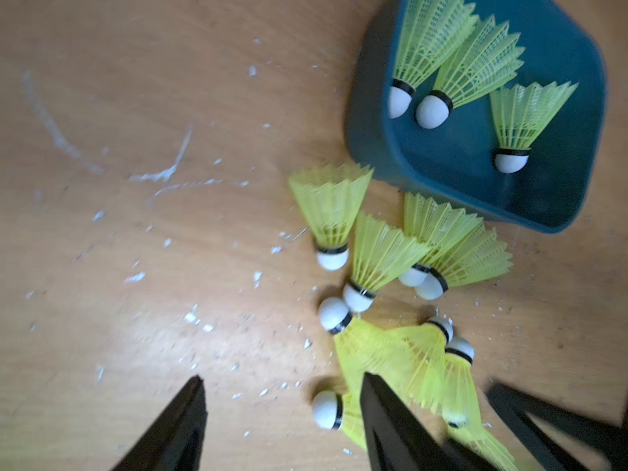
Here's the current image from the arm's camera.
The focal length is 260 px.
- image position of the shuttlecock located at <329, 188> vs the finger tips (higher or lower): higher
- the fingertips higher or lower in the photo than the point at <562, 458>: higher
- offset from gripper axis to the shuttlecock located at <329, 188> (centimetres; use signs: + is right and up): 3.8, 3.2
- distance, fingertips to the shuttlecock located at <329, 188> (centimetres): 13.0
